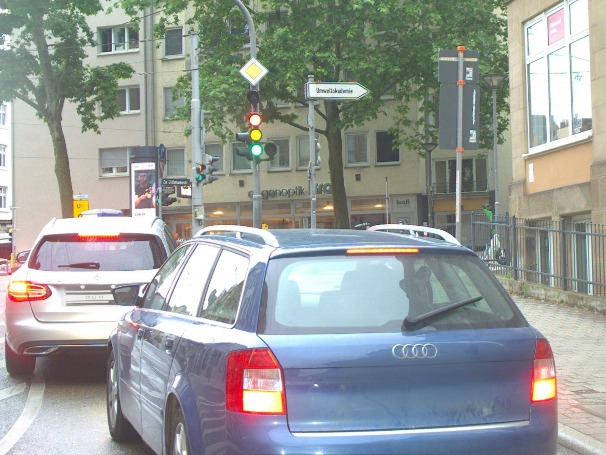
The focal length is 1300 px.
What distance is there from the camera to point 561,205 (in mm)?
19903

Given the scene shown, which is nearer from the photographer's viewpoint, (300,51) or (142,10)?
(300,51)

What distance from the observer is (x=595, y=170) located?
18.7m

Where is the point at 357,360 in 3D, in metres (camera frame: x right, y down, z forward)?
(0.22, 0.54, 5.35)

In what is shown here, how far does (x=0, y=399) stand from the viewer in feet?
35.1

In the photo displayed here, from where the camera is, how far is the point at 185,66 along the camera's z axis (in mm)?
62864

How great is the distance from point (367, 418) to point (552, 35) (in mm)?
16762

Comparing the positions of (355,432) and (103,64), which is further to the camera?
(103,64)

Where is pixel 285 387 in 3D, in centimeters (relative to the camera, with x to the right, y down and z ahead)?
(-7, 64, 523)

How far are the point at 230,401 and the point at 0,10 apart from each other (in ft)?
172

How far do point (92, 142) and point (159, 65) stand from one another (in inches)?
207

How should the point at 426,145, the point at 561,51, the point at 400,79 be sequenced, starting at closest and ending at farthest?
the point at 561,51 < the point at 400,79 < the point at 426,145

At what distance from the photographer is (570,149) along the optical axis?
19.7m

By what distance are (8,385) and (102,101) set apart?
147 ft

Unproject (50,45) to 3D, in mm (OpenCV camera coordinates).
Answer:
(-10316, -7384, 53232)

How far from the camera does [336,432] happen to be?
5358 millimetres

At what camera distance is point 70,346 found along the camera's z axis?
11284mm

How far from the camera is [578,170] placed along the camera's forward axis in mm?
19299

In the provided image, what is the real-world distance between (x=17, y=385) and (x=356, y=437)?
6.94 meters

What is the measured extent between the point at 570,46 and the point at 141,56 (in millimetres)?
46002

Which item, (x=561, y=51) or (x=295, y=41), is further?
(x=295, y=41)

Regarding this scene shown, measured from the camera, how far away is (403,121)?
5748 centimetres

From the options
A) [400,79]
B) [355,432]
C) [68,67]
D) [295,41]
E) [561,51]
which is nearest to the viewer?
[355,432]
